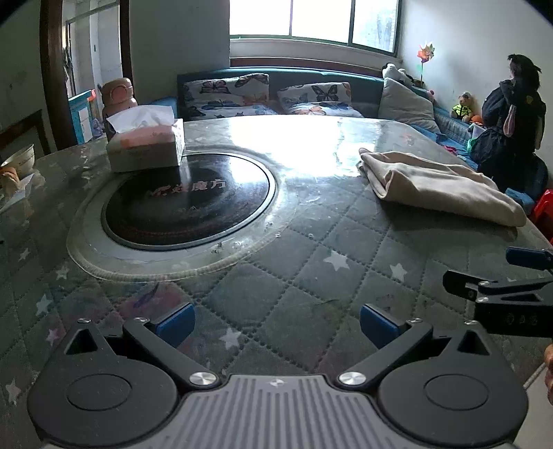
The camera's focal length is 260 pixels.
the depth at the spot at pixel (244, 74)? Roughly is fine. Reply in plain English.
=> The camera is 157 centimetres from the spot at pixel (244, 74).
I'm wondering how far the spot at pixel (244, 74) is from the spot at pixel (442, 102). Roughly is fine. Reply in plain English.
=> About 194 centimetres apart.
the depth at the spot at pixel (138, 311)? Roughly is fine. Reply in plain English.
=> The camera is 18 centimetres from the spot at pixel (138, 311).
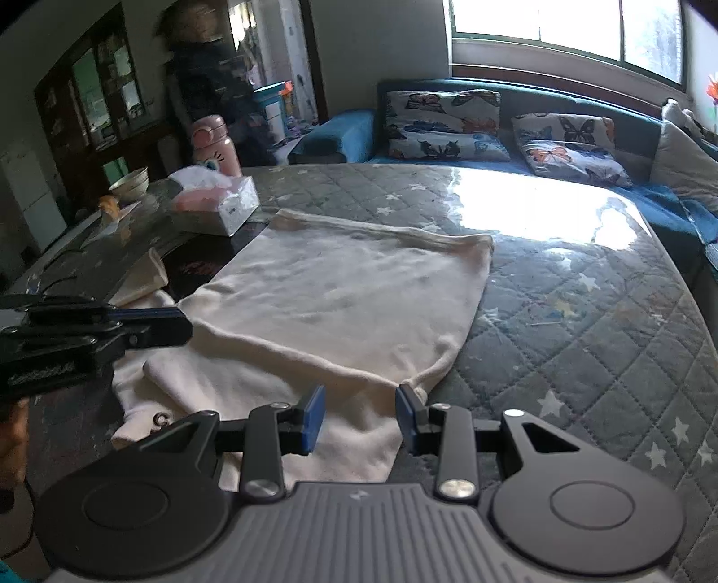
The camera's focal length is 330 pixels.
the depth at the spot at pixel (201, 251)? Roughly is fine. Reply in plain English.
=> The camera is 43 centimetres from the spot at pixel (201, 251).
I'm wondering how far the spot at pixel (133, 107) is from the spot at pixel (483, 198). Roughly is fine. Reply in plain English.
=> About 308 centimetres apart.
the depth at the spot at pixel (133, 107)? Roughly is fine. Reply in plain English.
=> The camera is 198 centimetres from the spot at pixel (133, 107).
